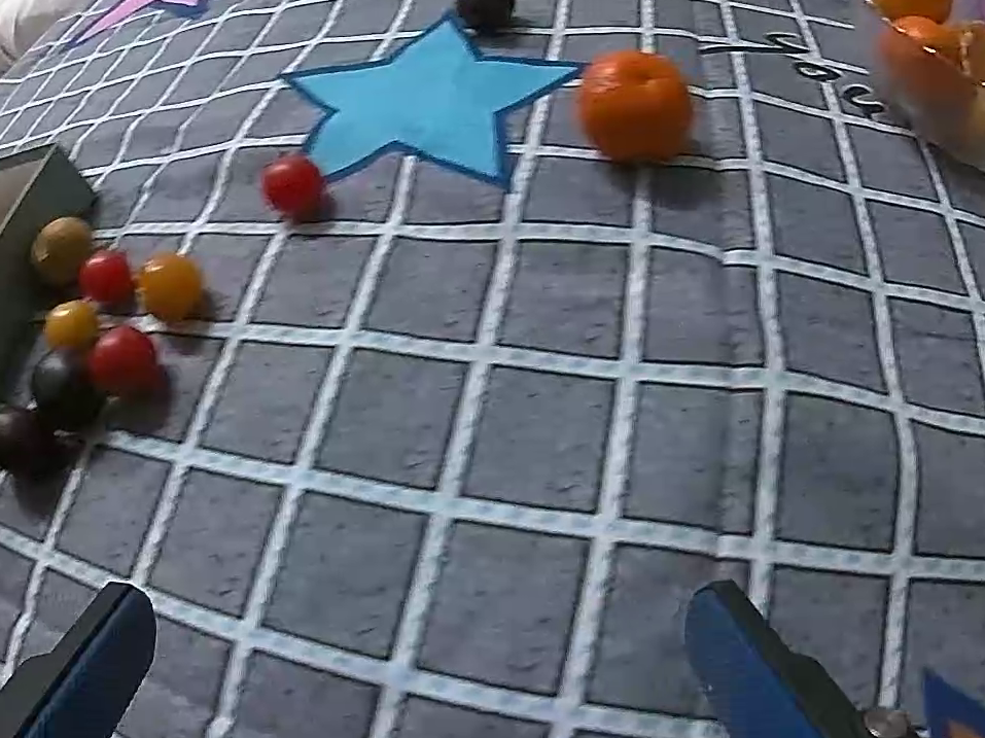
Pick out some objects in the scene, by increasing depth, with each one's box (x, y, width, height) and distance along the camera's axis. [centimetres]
orange tangerine: [577, 50, 116, 113]; 16.7 cm
red cherry tomato: [89, 324, 74, 72]; 17.6 cm
yellow cherry tomato: [137, 252, 68, 70]; 19.0 cm
yellow cherry tomato: [43, 300, 56, 50]; 19.2 cm
red cherry tomato: [261, 153, 64, 66]; 20.0 cm
red cherry tomato: [78, 250, 57, 55]; 20.4 cm

